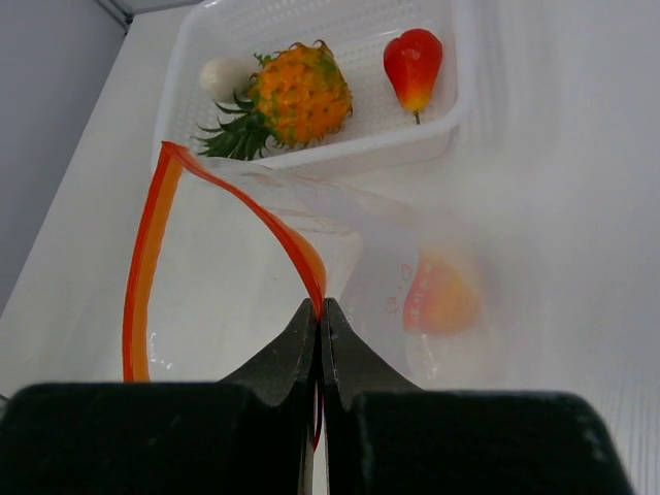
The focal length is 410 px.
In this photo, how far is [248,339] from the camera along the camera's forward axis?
0.399 meters

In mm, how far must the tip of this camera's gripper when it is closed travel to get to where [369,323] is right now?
233

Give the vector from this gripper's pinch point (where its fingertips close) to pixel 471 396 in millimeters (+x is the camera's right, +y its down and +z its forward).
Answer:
(16, -8, -115)

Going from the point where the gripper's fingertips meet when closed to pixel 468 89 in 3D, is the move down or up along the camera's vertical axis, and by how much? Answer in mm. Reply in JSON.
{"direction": "up", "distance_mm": 152}

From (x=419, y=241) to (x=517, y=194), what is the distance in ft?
0.337

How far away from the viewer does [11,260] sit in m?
0.712

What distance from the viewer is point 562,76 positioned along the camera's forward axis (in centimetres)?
40.4

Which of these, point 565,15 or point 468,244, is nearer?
point 468,244

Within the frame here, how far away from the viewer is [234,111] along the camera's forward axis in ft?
1.533

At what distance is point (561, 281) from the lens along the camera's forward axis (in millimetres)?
348

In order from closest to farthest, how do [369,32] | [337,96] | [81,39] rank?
1. [337,96]
2. [369,32]
3. [81,39]

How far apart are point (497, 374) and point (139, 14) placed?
876 millimetres

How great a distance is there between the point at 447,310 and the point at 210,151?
0.316 m

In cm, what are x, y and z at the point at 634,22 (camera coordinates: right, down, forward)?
(29.9, -22.4, 39.3)

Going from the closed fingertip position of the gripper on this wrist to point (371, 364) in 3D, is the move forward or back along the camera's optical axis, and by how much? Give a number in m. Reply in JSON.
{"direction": "back", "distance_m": 0.062}

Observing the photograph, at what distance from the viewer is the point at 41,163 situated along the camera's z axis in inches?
29.00

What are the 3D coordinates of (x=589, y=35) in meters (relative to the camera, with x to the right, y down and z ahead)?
(0.264, -0.219, 0.407)

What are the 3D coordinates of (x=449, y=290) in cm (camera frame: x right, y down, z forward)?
(11.2, 3.7, 37.9)

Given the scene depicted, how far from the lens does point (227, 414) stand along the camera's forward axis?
0.106ft

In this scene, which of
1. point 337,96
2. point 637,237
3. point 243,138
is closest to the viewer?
point 637,237

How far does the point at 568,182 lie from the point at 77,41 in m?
0.870

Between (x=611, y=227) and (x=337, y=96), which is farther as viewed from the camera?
(x=337, y=96)

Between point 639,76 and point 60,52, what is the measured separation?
0.891m

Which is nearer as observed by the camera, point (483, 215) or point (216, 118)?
point (483, 215)

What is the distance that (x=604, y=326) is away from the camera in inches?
12.80

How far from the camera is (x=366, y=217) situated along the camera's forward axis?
0.424m

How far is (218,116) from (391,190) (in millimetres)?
258
